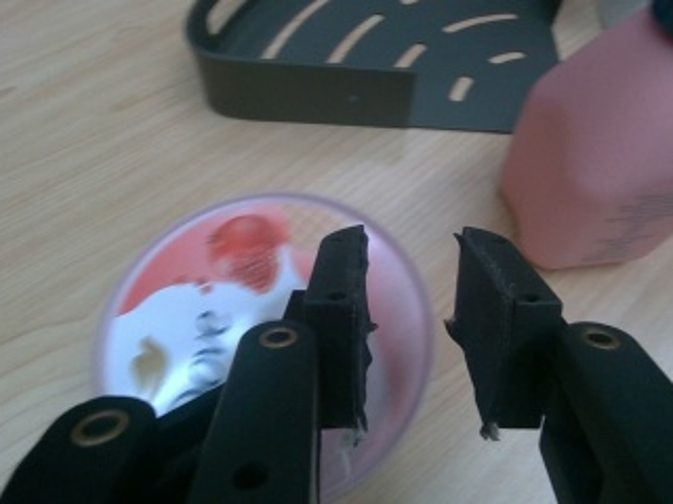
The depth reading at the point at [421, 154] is 0.253 meters.
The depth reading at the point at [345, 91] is 0.242 meters.
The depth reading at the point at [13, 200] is 0.244 meters.
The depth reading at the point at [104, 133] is 0.265 meters.
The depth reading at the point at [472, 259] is 0.097 meters.
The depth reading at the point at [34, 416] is 0.193 meters.
